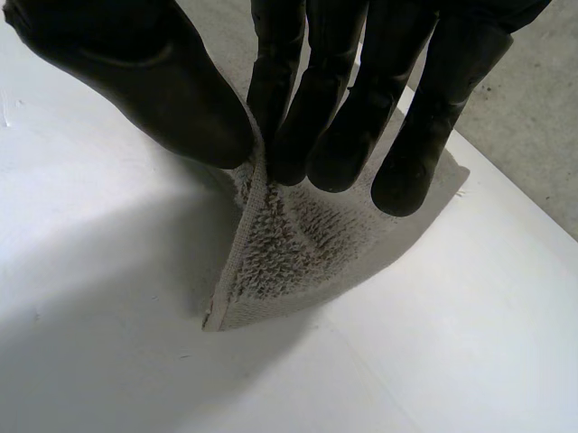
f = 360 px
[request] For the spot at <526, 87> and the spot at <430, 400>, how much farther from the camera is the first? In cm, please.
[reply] 36.3 cm
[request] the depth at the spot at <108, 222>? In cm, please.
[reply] 14.3 cm
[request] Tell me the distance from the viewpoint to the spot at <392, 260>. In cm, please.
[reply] 23.1 cm
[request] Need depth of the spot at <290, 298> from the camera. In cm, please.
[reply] 15.8 cm
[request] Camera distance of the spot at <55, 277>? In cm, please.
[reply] 12.0 cm
